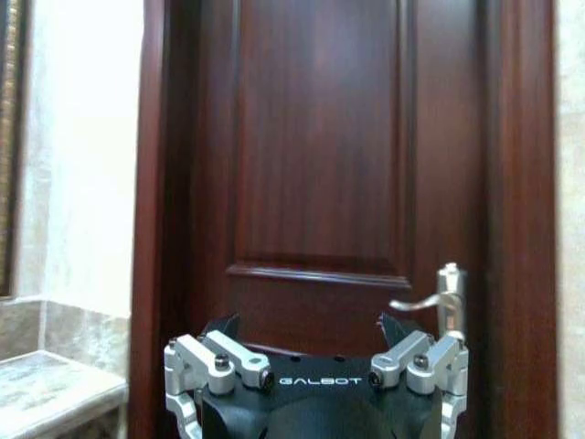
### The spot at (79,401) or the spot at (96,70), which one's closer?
the spot at (79,401)

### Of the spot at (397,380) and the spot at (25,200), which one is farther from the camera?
the spot at (25,200)

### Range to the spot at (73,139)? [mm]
897 mm

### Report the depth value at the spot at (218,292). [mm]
761 mm

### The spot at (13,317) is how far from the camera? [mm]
801 mm

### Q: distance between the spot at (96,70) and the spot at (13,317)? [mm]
567 mm

